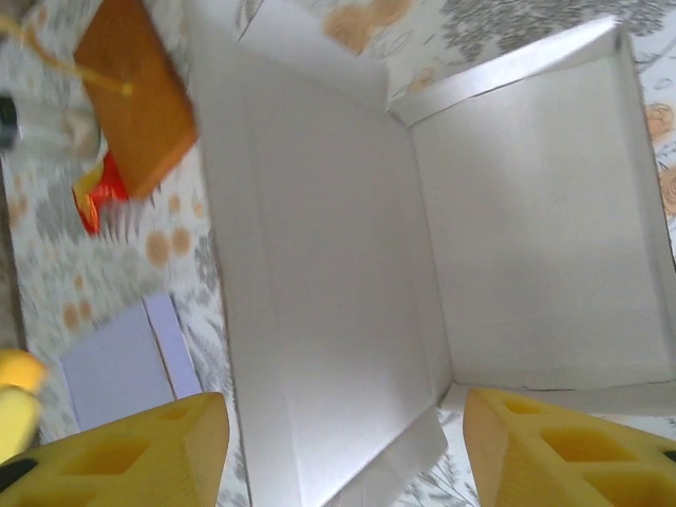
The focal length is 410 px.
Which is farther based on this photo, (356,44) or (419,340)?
(356,44)

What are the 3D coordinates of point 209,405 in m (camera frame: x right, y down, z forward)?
(-0.027, 0.031, 0.083)

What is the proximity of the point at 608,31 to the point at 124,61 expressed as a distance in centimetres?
44.1

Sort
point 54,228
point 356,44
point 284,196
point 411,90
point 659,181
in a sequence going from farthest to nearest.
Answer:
1. point 54,228
2. point 356,44
3. point 411,90
4. point 659,181
5. point 284,196

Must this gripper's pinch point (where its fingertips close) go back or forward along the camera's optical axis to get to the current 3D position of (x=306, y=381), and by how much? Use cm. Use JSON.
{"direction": "forward", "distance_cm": 7.0}

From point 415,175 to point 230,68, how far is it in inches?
6.40

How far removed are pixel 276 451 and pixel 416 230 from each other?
0.170 m

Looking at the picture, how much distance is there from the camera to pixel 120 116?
442 mm

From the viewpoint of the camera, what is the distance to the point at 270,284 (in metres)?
0.155

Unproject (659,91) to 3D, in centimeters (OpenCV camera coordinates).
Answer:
(17.0, -8.7, 21.8)

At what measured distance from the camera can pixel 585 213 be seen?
0.782ft

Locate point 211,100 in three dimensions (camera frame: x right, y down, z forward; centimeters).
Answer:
(-4.5, -5.3, 14.4)

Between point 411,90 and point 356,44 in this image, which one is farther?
point 356,44

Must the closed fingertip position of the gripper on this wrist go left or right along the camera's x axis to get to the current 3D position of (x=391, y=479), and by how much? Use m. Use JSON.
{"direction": "right", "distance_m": 0.023}

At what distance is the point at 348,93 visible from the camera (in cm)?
22.4

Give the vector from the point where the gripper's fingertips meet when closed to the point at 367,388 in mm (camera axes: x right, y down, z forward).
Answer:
(11, 29, 103)

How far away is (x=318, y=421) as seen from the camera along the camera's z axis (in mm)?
165

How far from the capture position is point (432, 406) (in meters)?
0.251

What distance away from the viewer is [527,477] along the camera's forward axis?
0.064 meters

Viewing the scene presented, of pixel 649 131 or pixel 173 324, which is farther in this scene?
pixel 173 324

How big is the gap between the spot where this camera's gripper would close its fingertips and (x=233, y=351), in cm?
5.5

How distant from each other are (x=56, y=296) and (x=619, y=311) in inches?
25.79

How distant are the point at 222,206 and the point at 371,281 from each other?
3.84 inches

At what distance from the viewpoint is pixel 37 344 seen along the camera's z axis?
612 mm

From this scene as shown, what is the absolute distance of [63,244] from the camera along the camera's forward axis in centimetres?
55.6

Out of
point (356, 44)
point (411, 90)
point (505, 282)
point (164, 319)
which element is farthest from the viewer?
point (164, 319)

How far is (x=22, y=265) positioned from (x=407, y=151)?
641 mm
